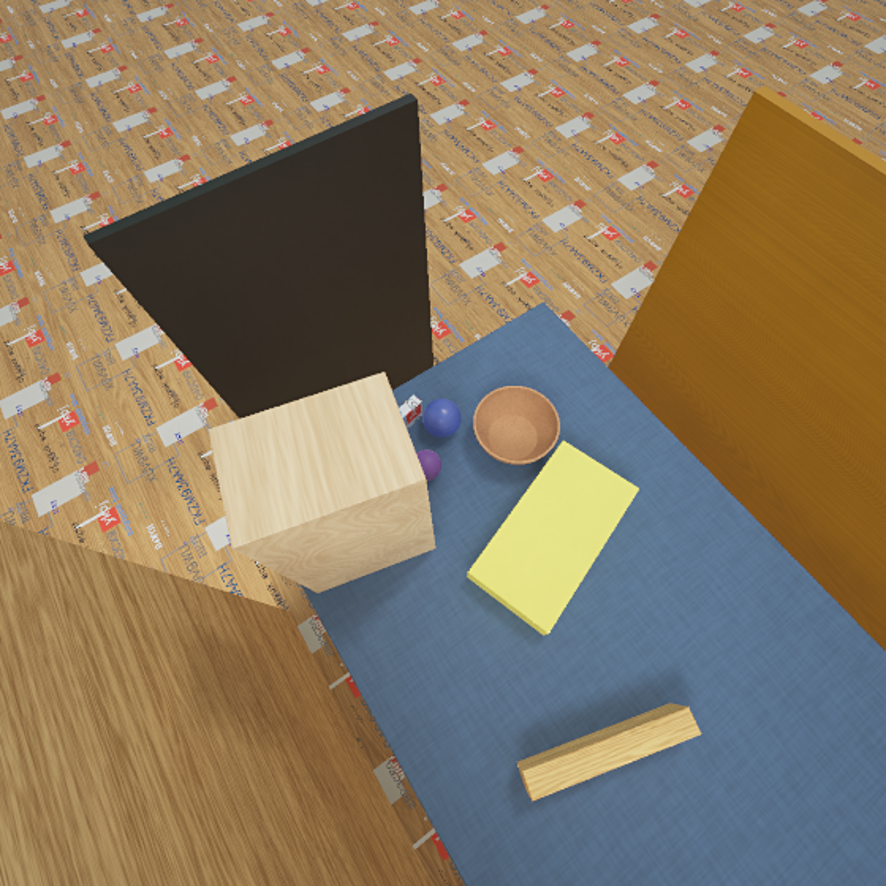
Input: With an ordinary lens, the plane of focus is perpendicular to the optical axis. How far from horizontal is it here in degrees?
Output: 24°
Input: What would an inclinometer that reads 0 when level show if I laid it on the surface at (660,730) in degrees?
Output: 1°
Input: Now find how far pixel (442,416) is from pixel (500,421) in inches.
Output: 3.6 in
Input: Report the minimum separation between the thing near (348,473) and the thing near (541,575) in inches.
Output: 2.0 in
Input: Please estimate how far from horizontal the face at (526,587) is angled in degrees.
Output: 0°
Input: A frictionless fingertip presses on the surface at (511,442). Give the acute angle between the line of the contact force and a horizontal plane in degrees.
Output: 90°
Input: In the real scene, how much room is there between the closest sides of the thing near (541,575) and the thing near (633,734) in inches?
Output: 4.1 in
